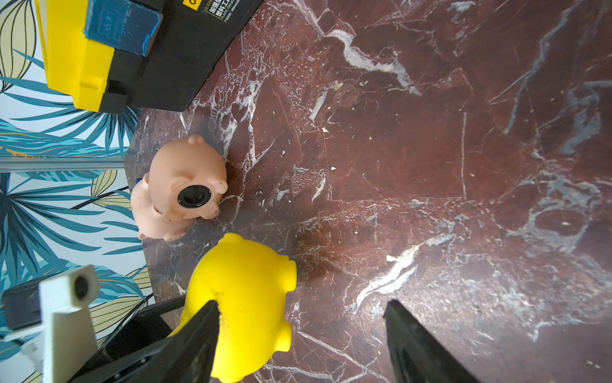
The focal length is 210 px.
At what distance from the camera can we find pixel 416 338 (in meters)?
0.072

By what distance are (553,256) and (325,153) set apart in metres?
0.186

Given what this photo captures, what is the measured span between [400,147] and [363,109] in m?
0.050

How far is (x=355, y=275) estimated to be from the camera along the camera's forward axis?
23.0 cm

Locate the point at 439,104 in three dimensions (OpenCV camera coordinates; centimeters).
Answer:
(11.1, -6.2, 17.1)

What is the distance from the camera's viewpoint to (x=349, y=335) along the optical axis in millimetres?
241

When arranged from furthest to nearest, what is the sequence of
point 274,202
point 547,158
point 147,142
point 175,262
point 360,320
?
point 147,142 > point 175,262 > point 274,202 > point 360,320 > point 547,158

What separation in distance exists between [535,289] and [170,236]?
1.517ft

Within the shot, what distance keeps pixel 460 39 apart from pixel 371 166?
0.358 ft

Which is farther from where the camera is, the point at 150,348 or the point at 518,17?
the point at 150,348

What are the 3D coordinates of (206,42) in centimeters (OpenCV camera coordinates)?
(-13.2, -19.1, 30.1)

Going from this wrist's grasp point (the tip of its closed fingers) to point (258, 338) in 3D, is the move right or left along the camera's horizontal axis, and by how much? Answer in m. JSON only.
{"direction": "left", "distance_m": 0.036}

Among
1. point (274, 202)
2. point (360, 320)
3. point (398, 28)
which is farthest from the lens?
point (274, 202)

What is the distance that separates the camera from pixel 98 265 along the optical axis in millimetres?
659

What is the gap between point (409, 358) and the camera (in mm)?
78

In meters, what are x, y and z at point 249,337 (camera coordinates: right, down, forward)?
(-0.042, 0.114, 0.176)

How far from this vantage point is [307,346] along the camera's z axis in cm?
28.3

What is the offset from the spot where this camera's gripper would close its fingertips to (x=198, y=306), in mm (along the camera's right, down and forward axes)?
(-89, 45, 90)

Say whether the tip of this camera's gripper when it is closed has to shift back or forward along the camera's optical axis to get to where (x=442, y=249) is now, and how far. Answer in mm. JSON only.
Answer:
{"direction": "forward", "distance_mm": 83}

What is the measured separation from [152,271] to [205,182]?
53.3 cm

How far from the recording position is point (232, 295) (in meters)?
0.180

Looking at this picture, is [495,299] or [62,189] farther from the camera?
[62,189]

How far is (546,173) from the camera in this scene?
139 mm

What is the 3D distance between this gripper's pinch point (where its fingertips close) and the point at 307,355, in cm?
24.5

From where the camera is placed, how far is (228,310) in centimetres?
17.7

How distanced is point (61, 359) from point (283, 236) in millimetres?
220

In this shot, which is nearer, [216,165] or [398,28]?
[398,28]
